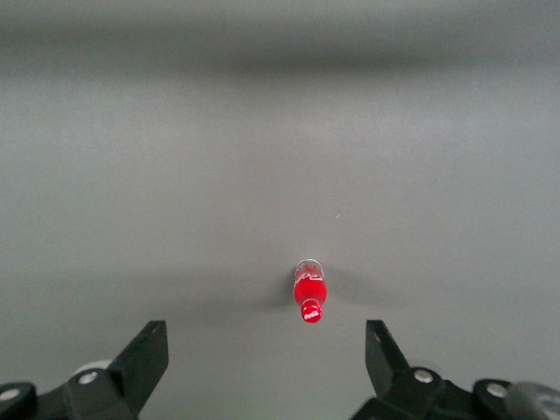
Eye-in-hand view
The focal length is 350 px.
- depth to the surface at (134,143): 612mm
- the red bottle at (310,298) distance from lens: 527mm
- sensor-to-surface at (445,293) distance: 639mm
- the surface at (379,158) camera depth: 607mm
- the surface at (503,242) range from camera: 623mm
